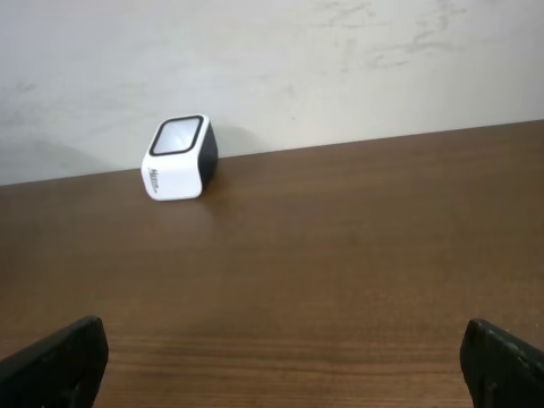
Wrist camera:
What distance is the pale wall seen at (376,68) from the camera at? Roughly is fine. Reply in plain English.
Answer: It's about 54 centimetres away.
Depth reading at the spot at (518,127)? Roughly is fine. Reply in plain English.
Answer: Somewhere near 54 centimetres.
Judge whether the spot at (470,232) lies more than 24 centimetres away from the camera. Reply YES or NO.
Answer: YES
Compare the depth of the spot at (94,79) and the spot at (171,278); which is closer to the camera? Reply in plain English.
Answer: The spot at (171,278) is in front.
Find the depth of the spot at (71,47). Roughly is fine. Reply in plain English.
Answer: I'd say 60 centimetres.
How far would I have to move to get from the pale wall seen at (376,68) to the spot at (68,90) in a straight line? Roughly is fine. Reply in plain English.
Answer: Roughly 51 centimetres in a straight line.
